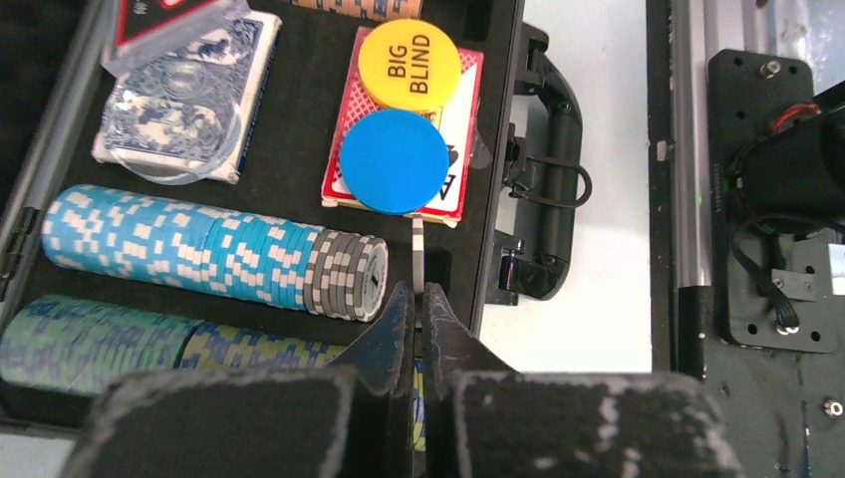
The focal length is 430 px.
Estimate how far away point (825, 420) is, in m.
0.253
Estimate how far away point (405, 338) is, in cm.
9.5
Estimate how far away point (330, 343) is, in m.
0.191
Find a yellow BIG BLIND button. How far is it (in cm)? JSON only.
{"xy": [409, 59], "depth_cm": 20.7}
